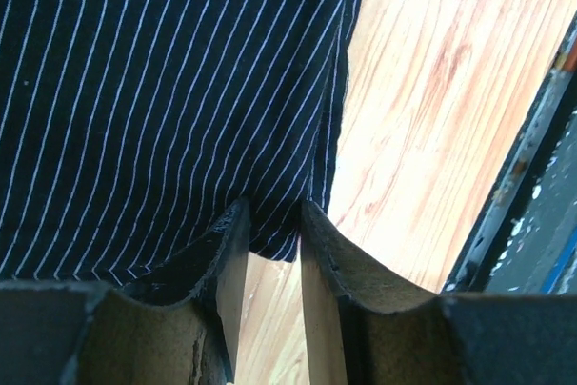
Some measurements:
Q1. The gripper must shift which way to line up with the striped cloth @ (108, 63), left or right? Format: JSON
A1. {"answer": "left"}

